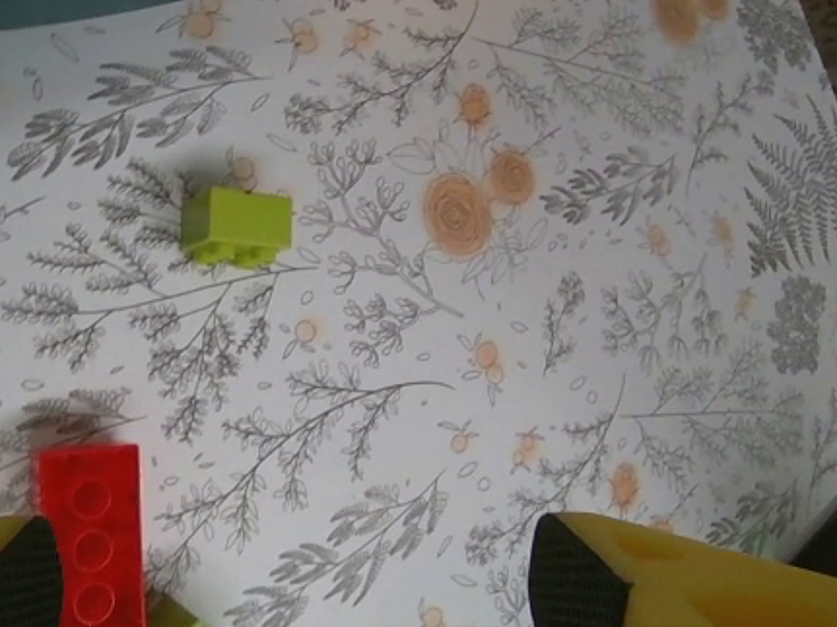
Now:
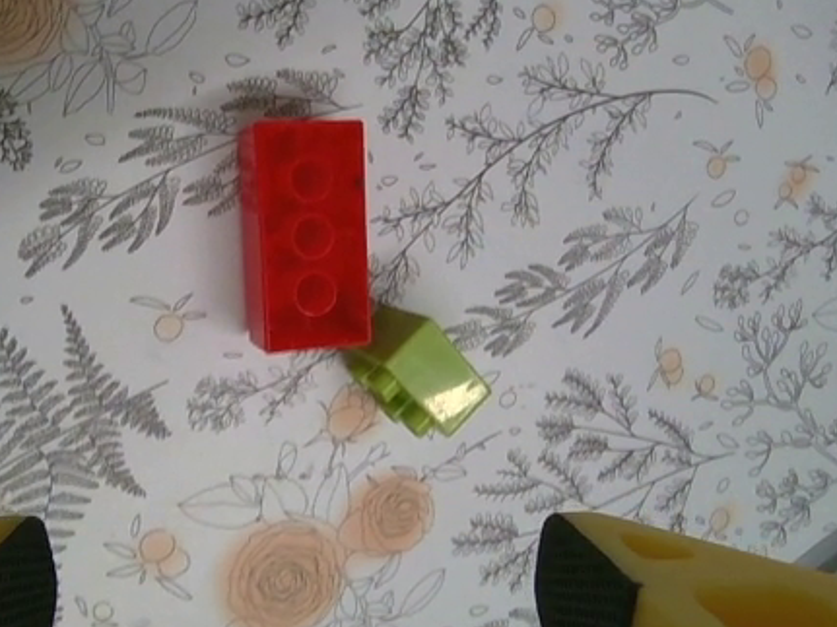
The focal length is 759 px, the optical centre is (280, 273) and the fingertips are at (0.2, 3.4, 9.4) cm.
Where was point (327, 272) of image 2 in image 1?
[106, 582]
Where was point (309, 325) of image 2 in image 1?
out of view
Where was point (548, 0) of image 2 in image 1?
[309, 316]
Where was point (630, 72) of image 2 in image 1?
[381, 370]
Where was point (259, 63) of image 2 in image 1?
[53, 386]
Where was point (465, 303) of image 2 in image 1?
[243, 586]
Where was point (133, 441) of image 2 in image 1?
out of view
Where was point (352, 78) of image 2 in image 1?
[137, 393]
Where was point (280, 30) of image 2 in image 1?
[73, 356]
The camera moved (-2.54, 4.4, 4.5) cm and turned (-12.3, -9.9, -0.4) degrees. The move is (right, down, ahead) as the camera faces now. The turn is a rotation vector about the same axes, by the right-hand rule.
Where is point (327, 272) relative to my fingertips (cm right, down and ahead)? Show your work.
In image 1: (106, 582)
Lens distortion: small
Without the rotation = (106, 582) rotated by (12.3, 9.9, 0.4) degrees = (245, 399)
Disparity in y = 399 - 272 = 127 px
Pixels from centre = 399 - 273 = 126 px
Depth = (focal length * move down - pixels from centre * move ahead) / disparity = (759 * 4.4 - 126 * 4.5) / 127 = (3339.6 - 567) / 127 = 2772.6 / 127 = 21.8 cm
Right of the camera = (x - centre x) * depth / focal length = (327 - 280) * 21.8 / 759 = 1.3 cm
Down from the camera = (y - centre y) * depth / focal length = (272 - 273) * 21.8 / 759 = 0.0 cm
Offset = (right, down, depth) - fingertips = (1.3, 0.0, 21.8) - (0.2, 3.4, 9.4) = (1.1, -3.4, 12.4) cm
Between the fingers? no
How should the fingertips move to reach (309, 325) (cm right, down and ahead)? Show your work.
In image 1: out of view, so can't triangulate
Estimated depth ~ 21.3 cm
Right of the camera = (x - centre x) * depth / focal length = (309 - 280) * 21.3 / 759 = 0.8 cm
Down from the camera = (y - centre y) * depth / focal length = (325 - 273) * 21.3 / 759 = 1.5 cm
Offset = (right, down, depth) - fingertips = (0.8, 1.5, 21.3) - (0.2, 3.4, 9.4) = (0.6, -1.9, 11.9) cm
Between the fingers? no
